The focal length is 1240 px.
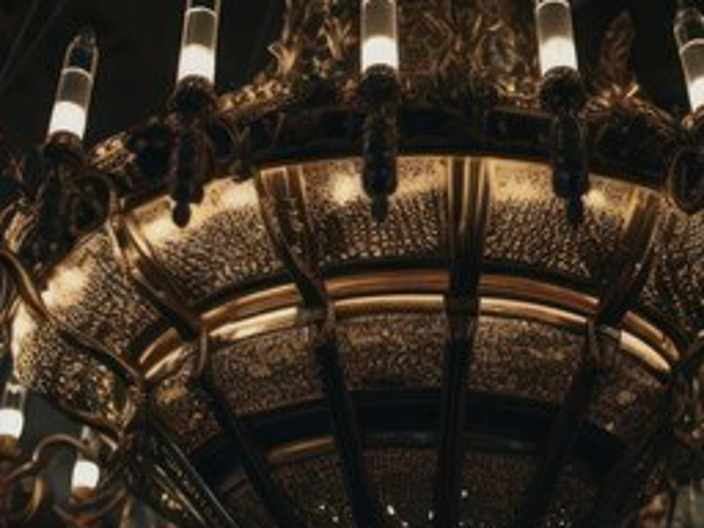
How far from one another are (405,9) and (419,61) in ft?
0.72

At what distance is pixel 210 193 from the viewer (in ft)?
8.72

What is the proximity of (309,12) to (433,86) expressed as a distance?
69cm

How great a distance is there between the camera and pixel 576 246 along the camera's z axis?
105 inches

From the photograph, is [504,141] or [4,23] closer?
[504,141]

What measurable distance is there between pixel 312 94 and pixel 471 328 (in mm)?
588

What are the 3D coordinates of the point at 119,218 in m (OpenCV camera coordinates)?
(-0.50, -0.10, 2.69)

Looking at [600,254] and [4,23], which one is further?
[4,23]

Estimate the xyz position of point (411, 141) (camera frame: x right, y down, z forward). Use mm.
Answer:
(121, -250, 2517)

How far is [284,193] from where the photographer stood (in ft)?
8.58

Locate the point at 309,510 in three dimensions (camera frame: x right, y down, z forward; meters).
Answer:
(-0.09, 0.55, 2.76)

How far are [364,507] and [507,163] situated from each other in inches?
31.3

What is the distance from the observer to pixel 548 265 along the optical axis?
8.80ft

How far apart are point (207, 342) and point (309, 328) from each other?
227mm

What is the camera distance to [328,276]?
270cm

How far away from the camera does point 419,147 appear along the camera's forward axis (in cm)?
251

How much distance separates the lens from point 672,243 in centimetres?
276

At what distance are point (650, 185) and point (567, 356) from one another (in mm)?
428

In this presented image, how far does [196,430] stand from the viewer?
9.35ft

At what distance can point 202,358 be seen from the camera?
2.68 metres

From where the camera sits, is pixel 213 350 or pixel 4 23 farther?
pixel 4 23
